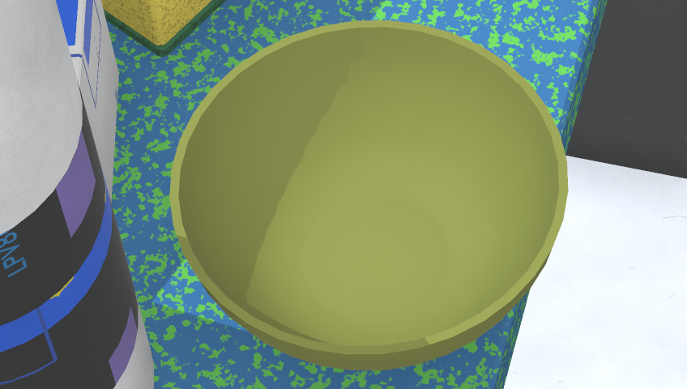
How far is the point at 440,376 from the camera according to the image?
761mm

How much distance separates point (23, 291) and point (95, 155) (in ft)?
0.150

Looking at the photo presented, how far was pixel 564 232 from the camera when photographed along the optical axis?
1534mm

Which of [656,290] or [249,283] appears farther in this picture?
[656,290]

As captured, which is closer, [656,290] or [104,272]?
[104,272]

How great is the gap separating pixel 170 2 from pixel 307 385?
0.154 m

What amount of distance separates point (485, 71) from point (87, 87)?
5.31 inches

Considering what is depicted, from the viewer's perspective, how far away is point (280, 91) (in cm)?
78.6

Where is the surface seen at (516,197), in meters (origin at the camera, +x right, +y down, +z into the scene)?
(0.059, 0.001, 0.773)

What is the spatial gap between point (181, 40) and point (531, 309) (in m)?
0.700

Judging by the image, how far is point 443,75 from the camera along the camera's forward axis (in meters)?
0.784

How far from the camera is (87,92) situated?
30.03 inches

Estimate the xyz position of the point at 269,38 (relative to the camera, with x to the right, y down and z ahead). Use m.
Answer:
(-0.028, -0.058, 0.842)

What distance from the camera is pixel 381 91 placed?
2.603ft

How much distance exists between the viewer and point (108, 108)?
807 millimetres

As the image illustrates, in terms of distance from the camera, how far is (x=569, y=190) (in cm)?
155.2

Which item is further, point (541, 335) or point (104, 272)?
point (541, 335)
